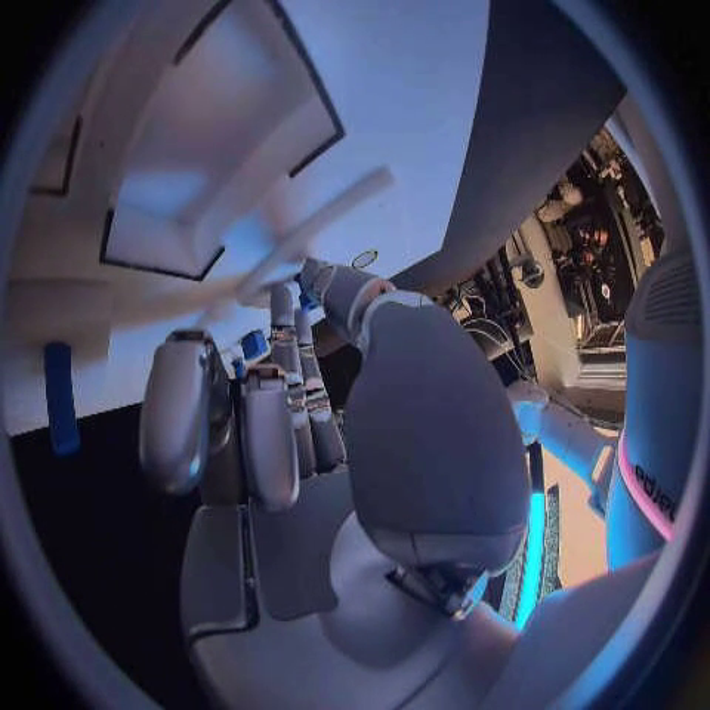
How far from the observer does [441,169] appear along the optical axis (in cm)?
9.0

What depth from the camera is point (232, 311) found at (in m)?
0.130

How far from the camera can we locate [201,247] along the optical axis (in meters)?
0.056

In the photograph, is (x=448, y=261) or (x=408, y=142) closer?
(x=408, y=142)

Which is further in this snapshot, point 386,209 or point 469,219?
point 469,219

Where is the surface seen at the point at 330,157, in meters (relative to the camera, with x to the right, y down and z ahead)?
(-0.007, -0.061, 0.063)

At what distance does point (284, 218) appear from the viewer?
8.2 centimetres

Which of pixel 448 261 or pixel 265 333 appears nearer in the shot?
pixel 265 333

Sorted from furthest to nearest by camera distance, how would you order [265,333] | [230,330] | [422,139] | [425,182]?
[265,333] > [230,330] > [425,182] > [422,139]

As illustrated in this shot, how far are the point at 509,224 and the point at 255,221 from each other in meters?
0.340

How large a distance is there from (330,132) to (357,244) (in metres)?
0.090

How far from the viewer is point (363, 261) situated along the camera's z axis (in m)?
0.152

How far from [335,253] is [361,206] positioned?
1.35 inches

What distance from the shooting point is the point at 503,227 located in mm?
226

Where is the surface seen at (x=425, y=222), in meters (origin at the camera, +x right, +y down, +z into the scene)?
(0.062, -0.086, 0.142)

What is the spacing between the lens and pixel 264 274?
109 millimetres

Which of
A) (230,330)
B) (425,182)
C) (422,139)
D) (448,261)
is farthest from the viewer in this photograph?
(448,261)

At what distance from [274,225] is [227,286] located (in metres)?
0.046

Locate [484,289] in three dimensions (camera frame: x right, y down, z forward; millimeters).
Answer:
(437, -168, 546)

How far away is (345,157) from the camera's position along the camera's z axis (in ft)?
0.216

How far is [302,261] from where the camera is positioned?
0.114m

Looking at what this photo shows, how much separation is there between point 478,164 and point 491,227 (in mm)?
165
